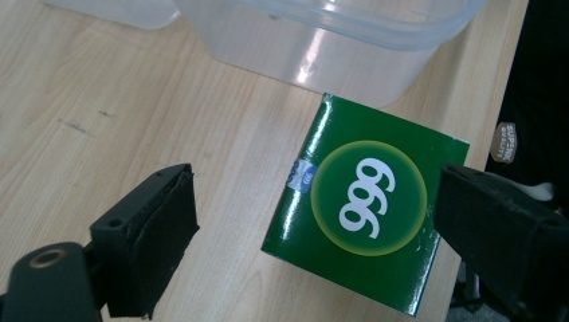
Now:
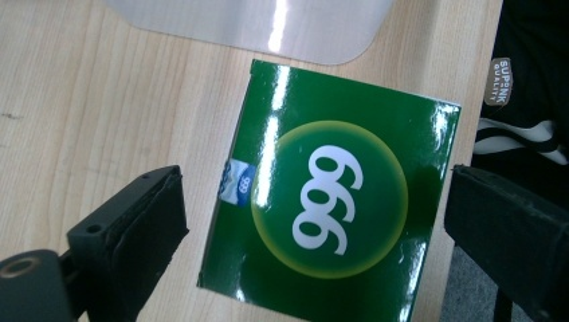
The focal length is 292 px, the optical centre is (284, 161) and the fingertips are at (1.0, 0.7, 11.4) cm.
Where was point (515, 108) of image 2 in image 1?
[519, 165]
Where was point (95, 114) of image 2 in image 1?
[173, 121]
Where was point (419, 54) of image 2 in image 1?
[439, 108]
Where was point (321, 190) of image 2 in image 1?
[364, 189]
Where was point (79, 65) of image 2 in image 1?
[167, 82]
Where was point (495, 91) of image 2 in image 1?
[502, 150]
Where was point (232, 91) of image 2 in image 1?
[286, 118]
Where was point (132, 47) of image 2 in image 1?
[211, 74]
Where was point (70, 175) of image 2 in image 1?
[143, 166]
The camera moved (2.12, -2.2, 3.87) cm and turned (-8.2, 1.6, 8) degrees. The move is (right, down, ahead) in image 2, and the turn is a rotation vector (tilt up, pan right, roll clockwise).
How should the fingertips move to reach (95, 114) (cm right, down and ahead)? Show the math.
In image 1: (173, 121)
Lens distortion: small
Corrected for the turn = (173, 121) rotated by (8.2, -1.6, -8) degrees = (153, 94)
Shift in x = 153 - 95 = 58 px
Pixels from centre = 153 - 284 = -131 px
Depth = (focal length × move right - pixels from centre × move ahead) / shift = (292 × 2.12 - (-131) × 3.87) / 58 = (619.04 - (-506.97)) / 58 = 1126.01 / 58 = 19.4 cm
Right of the camera = (x - centre x) × depth / focal length = (95 - 284) × 19.4 / 292 = -12.6 cm
Down from the camera = (y - centre y) × depth / focal length = (114 - 161) × 19.4 / 292 = -3.1 cm
From the fingertips = (right, down, depth) - fingertips = (-12.6, -3.1, 19.4) - (1.0, 0.7, 11.4) = (-13.6, -3.8, 8.0) cm
Between the fingers? no
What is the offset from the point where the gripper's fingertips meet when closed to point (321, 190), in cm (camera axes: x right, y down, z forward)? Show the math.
In image 1: (364, 189)
Lens distortion: small
Corrected for the turn = (364, 189) rotated by (8.2, -1.6, -8) degrees = (355, 136)
Shift in y = 136 - 190 = -54 px
Pixels from centre = 136 - 161 = -25 px
Depth = (focal length × move down - pixels from centre × move ahead) / shift = (292 × (-2.2) - (-25) × 3.87) / (-54) = (-642.4 - (-96.75)) / (-54) = -545.65 / (-54) = 10.1 cm
Right of the camera = (x - centre x) × depth / focal length = (321 - 284) × 10.1 / 292 = 1.3 cm
Down from the camera = (y - centre y) × depth / focal length = (190 - 161) × 10.1 / 292 = 1.0 cm
From the fingertips = (right, down, depth) - fingertips = (1.3, 1.0, 10.1) - (1.0, 0.7, 11.4) = (0.3, 0.3, -1.3) cm
Between the fingers? yes
